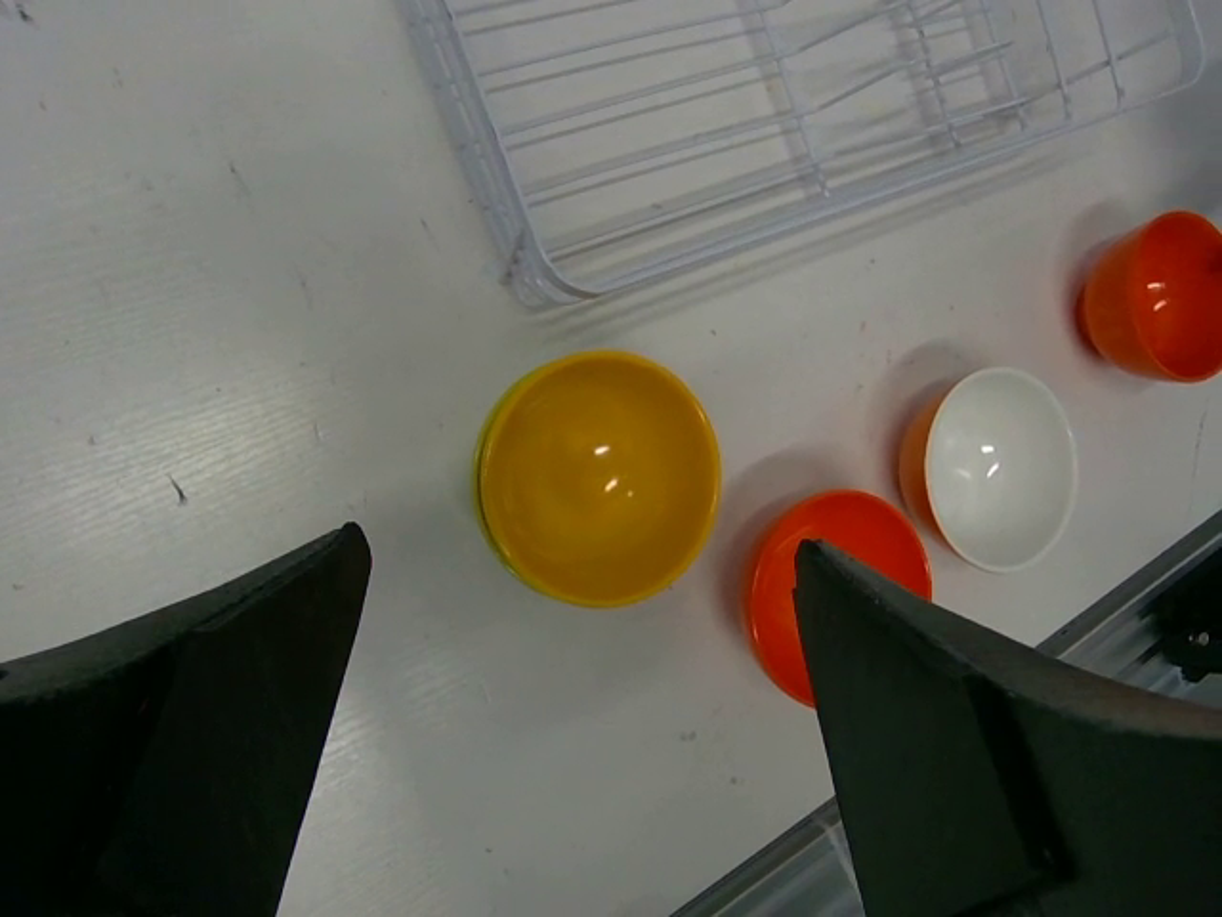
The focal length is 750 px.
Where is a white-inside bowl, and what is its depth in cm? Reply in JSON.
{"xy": [999, 457], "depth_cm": 46.9}
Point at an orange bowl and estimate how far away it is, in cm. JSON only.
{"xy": [1152, 297], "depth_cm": 51.9}
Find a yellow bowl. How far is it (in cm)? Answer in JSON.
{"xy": [596, 459], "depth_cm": 36.5}
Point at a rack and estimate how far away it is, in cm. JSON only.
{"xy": [642, 142], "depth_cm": 40.8}
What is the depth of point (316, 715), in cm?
12.6
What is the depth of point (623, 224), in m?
0.402
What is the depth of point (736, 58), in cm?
43.0
